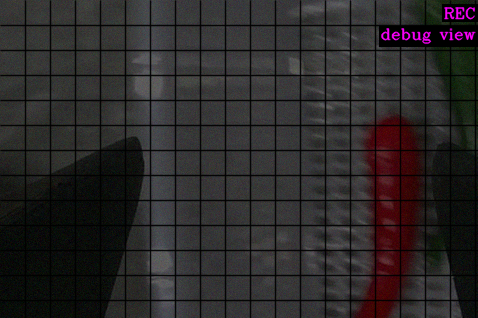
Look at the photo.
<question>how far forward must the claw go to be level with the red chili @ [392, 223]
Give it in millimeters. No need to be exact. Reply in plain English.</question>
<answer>The approach-axis offset between the TCP and the red chili @ [392, 223] is 37 mm.</answer>
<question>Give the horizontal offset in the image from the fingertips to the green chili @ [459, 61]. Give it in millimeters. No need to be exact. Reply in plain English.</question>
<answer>I need to move sideways to line up with the green chili @ [459, 61], and the move is 85 mm right.</answer>
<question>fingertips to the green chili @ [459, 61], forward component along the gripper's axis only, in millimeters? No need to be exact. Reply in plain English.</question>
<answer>Ignoring sideways offset, the green chili @ [459, 61] is ahead of the fingertips along the gripper's axis by 95 mm.</answer>
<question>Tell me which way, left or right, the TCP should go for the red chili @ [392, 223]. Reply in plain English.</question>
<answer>To reach the red chili @ [392, 223], the hand has to go right.</answer>
